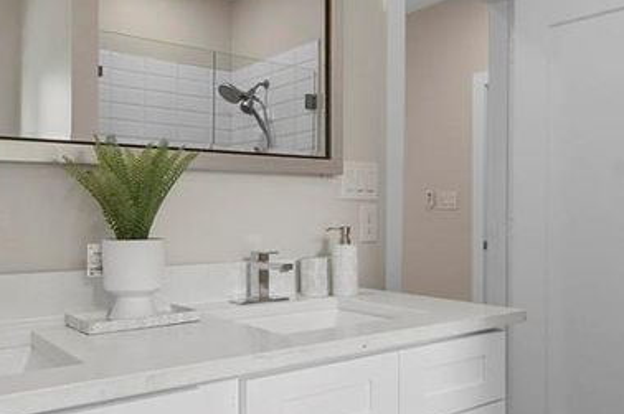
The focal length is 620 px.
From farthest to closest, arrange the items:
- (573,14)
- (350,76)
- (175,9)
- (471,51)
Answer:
(471,51), (573,14), (350,76), (175,9)

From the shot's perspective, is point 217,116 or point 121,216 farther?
point 217,116

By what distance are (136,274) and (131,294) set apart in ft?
0.14

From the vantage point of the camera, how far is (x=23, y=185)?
1.25 metres

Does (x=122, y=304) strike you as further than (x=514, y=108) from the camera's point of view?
No

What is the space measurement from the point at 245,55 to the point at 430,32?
321cm

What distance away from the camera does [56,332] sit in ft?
3.70

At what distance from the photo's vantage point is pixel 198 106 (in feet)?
5.07

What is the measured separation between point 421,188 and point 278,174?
9.91 feet

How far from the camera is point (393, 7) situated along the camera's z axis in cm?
205

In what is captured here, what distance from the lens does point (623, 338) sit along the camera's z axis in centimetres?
229

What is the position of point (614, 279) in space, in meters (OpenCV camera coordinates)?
(1.02, 0.25, 2.32)

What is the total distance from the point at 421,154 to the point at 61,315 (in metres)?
3.67

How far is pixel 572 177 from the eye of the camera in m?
2.42

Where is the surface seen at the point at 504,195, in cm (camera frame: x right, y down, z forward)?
(75, -4, 265)

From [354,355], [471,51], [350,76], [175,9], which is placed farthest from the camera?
[471,51]

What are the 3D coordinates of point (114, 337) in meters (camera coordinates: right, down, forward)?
(-0.37, 0.24, 1.10)

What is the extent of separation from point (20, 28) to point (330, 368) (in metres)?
0.91

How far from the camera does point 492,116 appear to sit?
2719 millimetres

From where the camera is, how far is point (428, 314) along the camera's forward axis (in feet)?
4.75

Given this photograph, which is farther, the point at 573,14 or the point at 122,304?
the point at 573,14

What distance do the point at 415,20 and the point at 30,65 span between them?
3812 mm

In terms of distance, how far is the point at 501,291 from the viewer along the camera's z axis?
2.63 m
